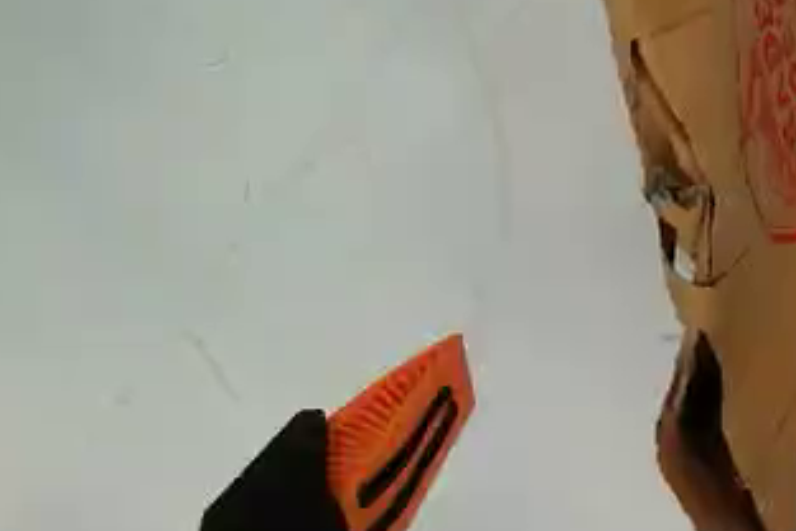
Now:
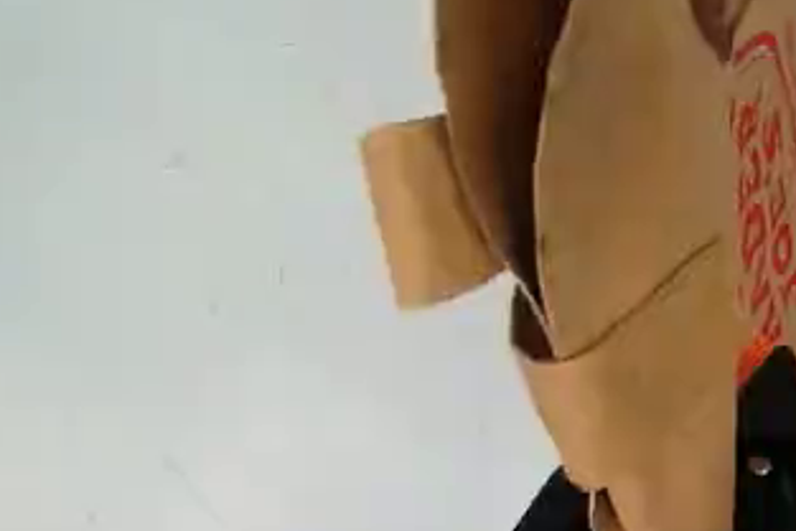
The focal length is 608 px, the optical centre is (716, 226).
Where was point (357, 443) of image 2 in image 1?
[369, 322]
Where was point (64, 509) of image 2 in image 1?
[95, 389]
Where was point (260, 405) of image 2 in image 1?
[283, 286]
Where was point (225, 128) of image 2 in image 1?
[262, 27]
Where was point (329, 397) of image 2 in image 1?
[345, 279]
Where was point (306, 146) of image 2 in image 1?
[333, 44]
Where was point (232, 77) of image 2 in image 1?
out of view
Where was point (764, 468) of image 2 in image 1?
on the gripper
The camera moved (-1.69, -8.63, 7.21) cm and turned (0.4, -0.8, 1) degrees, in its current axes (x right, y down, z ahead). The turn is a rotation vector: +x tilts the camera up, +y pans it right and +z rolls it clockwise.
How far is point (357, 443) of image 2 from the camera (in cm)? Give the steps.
Same point in image 1: (369, 322)
Lens distortion: small
Corrected for the turn = (369, 322) rotated by (-0.4, 0.8, -1) degrees = (382, 332)
Parallax in y = 332 - 443 = -111 px
Pixels from centre = 332 - 226 = 106 px
Depth = (focal length * move down - pixels from centre * move ahead) / parallax = (608 * (-8.63) - 106 * 7.21) / (-111) = (-5247.04 - 764.26) / (-111) = -6011.3 / (-111) = 54.2 cm
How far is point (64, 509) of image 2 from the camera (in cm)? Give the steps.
Same point in image 1: (95, 389)
Lens distortion: too large to triangulate
Estimated depth ≈ 57.2 cm
